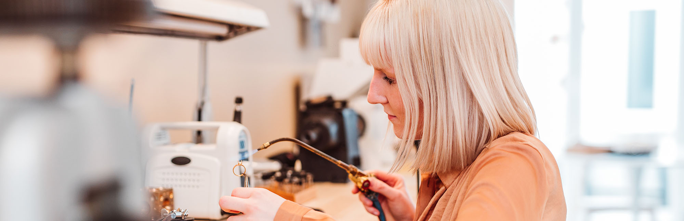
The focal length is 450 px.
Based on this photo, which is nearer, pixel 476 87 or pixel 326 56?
pixel 476 87

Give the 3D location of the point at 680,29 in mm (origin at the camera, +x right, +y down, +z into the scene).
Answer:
(2136, -511, 2812)

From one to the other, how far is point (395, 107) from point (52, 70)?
0.55 m

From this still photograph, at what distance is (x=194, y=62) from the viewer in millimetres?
1399

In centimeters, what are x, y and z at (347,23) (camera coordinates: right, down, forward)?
(4, -57, 294)

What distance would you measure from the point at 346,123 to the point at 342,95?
359mm

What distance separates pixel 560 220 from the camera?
0.62 meters

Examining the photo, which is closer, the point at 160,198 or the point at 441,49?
the point at 441,49

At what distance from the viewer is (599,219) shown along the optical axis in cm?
291

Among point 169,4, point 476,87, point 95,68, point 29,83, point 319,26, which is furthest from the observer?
point 319,26

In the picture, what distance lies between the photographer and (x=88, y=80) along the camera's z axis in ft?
0.79

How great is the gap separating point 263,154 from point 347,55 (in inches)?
25.6

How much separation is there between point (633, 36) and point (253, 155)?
3.00m

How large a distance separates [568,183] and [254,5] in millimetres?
2419

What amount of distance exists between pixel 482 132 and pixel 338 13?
2.07 metres

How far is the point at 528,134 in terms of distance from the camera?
26.0 inches

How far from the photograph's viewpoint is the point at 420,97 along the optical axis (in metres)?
0.67

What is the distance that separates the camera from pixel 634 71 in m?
3.19

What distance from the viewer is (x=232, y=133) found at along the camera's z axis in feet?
3.04

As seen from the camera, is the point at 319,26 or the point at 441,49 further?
the point at 319,26

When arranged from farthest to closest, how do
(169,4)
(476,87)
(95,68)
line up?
(169,4) > (476,87) > (95,68)

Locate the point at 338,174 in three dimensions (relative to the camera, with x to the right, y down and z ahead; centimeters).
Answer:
(-1, 21, 151)

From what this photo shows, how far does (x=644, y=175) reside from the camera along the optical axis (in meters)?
2.94
